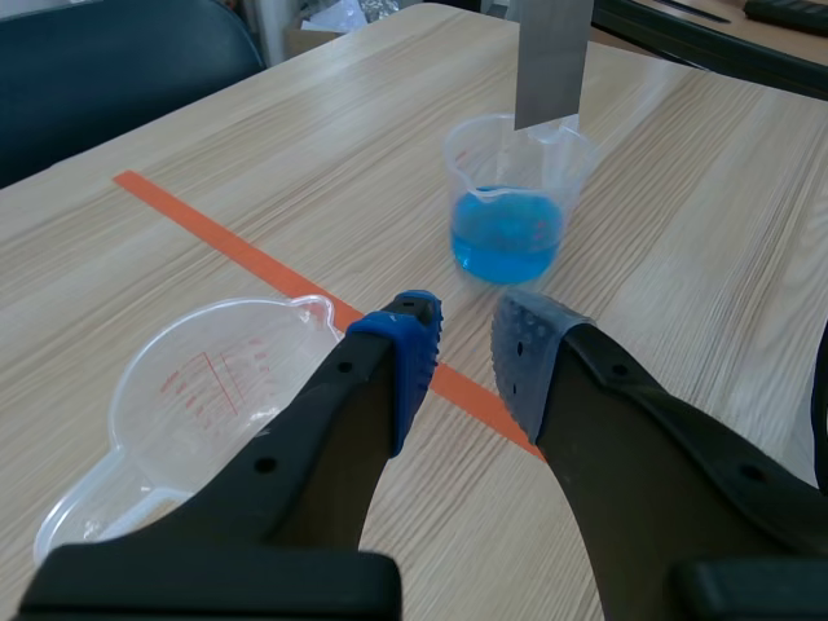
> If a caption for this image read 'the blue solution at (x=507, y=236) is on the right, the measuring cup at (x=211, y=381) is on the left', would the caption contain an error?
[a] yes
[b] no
[b] no
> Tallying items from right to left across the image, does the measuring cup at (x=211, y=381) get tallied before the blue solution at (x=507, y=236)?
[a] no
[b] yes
[a] no
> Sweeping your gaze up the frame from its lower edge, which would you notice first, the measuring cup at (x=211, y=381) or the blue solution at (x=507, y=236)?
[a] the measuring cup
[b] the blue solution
[a] the measuring cup
